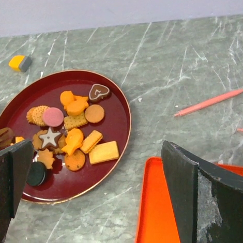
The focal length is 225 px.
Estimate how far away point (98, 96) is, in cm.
48.8
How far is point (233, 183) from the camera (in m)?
0.075
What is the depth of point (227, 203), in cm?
7.0
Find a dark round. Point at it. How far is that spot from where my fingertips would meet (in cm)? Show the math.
Where the fingertips would meet: at (96, 146), depth ~ 14.9 cm
Dark round: at (36, 174), depth ~ 41.4 cm
Forward = object depth - fingertip depth = 41.4 - 14.9 = 26.5 cm
Right of the fingertips ~ -12.2 cm
Down from the fingertips ~ 8.5 cm
Distance = sqrt(forward**2 + right**2 + down**2) = sqrt(26.5**2 + (-12.2)**2 + 8.5**2) = 30.4 cm
